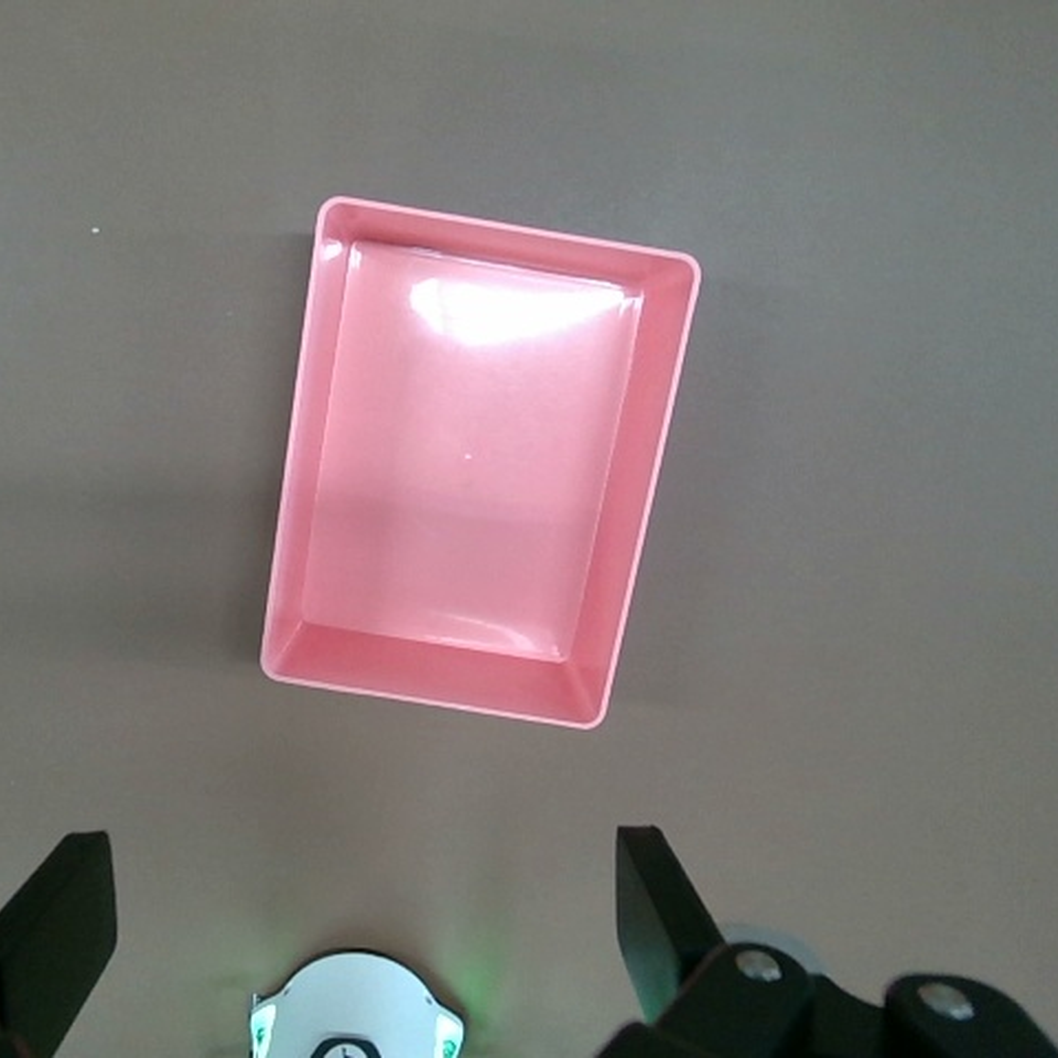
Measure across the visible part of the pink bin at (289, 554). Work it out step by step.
Actual span: about 32.4 cm
Edges: (436, 704), (511, 225)
Span in pixels = sqrt((511 - 436)^2 + (704 - 225)^2) = 485 px
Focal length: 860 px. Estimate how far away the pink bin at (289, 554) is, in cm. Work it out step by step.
Depth = focal length * actual span / span in pixels = 860 * 32.4 / 485 = 57.5 cm
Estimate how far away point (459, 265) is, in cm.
62.2
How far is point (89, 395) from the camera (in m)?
0.649
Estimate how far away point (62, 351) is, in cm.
64.3
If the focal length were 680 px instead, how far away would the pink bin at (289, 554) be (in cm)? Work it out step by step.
Depth = focal length * actual span / span in pixels = 680 * 32.4 / 485 = 45.4 cm
